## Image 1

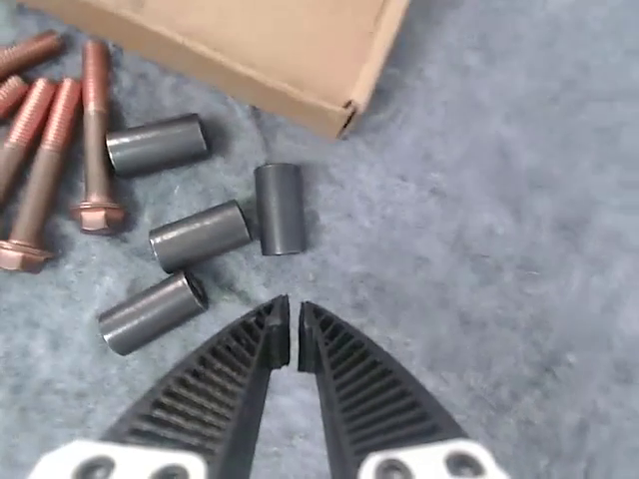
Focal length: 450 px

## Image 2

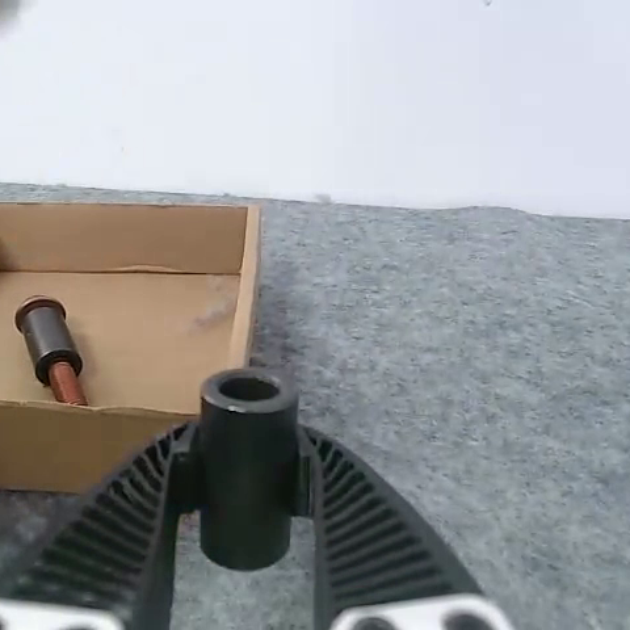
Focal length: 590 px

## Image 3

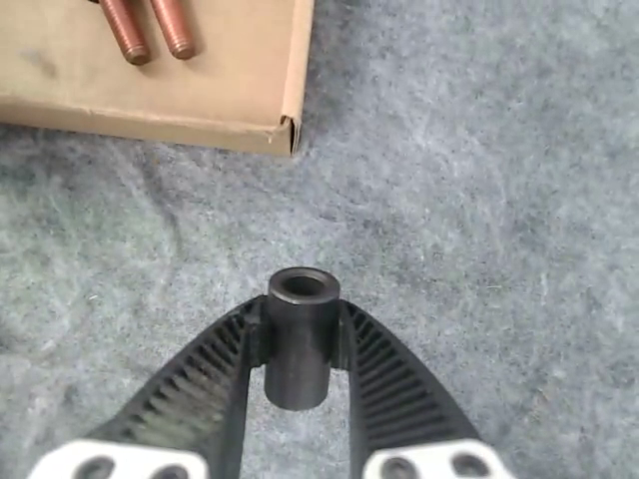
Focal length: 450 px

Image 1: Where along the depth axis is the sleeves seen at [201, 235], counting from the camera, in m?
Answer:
0.164
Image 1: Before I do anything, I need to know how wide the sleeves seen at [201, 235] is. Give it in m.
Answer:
0.017
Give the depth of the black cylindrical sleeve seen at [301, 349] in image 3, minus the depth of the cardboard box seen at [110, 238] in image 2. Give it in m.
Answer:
-0.186
